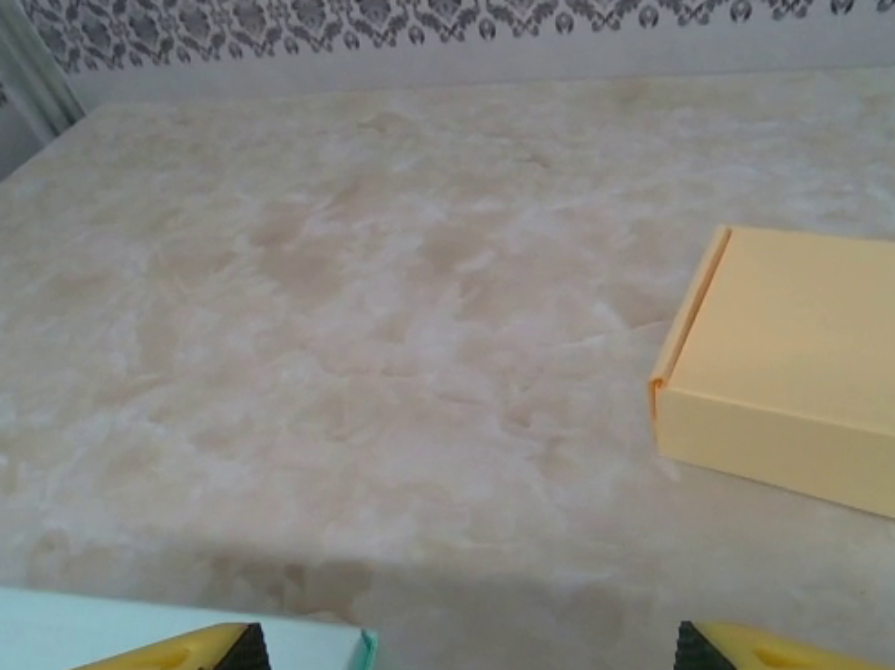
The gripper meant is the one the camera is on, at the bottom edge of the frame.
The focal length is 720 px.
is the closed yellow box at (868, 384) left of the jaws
No
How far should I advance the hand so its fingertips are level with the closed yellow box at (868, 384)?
Approximately 150 mm
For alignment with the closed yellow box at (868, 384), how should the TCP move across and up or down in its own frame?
Right: 137 mm / down: 32 mm
